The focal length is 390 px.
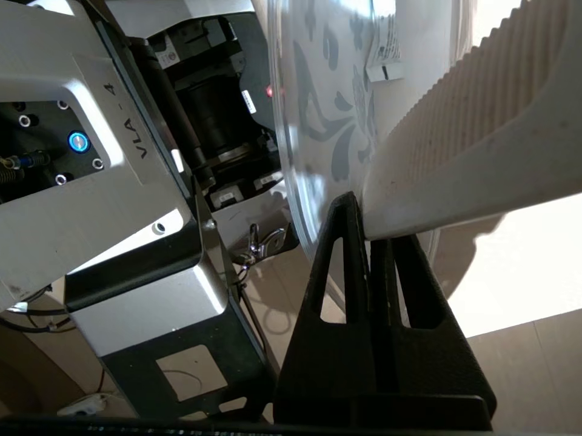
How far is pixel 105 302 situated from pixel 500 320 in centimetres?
31.8

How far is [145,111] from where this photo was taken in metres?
0.34

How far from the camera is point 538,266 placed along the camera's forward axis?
198 millimetres

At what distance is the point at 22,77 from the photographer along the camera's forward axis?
236 millimetres

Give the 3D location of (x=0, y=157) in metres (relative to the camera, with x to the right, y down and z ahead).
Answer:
(-0.223, -0.047, 0.324)

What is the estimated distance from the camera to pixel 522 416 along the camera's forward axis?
3.658ft

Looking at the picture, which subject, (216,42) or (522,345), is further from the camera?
(522,345)

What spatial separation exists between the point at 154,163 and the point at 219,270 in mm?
107

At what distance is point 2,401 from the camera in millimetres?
1197

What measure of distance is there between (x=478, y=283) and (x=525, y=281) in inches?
1.00

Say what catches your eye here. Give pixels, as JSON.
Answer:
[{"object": "bag", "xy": [328, 91]}, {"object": "comb", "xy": [516, 122]}]

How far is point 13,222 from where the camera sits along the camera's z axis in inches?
7.50

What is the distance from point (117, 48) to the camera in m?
0.34

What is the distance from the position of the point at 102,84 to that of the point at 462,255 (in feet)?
0.92

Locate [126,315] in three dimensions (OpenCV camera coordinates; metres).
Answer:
(-0.143, 0.086, 0.359)

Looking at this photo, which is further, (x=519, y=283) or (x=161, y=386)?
(x=161, y=386)

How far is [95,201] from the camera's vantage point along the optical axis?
0.25 m

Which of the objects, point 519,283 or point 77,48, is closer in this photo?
point 519,283
